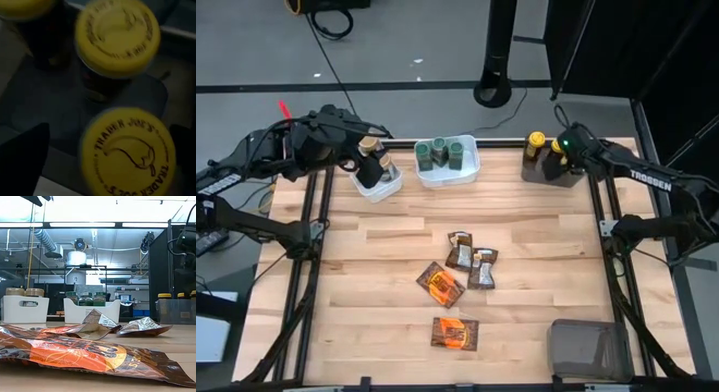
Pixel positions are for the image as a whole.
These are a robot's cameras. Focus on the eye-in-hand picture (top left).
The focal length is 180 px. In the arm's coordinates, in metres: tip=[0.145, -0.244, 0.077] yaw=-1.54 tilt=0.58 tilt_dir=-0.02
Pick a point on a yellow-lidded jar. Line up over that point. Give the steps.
Yellow-lidded jar: at (127, 150)
Spot straight below the gripper: (112, 128)
Error right in the picture ≈ 0.004 m
Error up in the picture ≈ -0.011 m
Picture right, in the arm's axes = (cos(yaw), sin(yaw)) = (cos(-1.54), sin(-1.54)) = (0.031, -1.000)
Picture up, in the arm's axes = (-sin(yaw), cos(yaw)) = (1.000, 0.031)
Move = error right × picture right + error up × picture up = 0.004 × (0.031, -1.000) + (-0.011) × (1.000, 0.031) = (-0.011, -0.004) m
Goal = tip + move = (0.145, -0.244) + (-0.011, -0.004) = (0.134, -0.248) m
Distance to move = √((-0.011)² + (-0.004)²) = 0.012 m
Lined up before moving (within 0.02 m)? 0.012 < 0.02, so yes
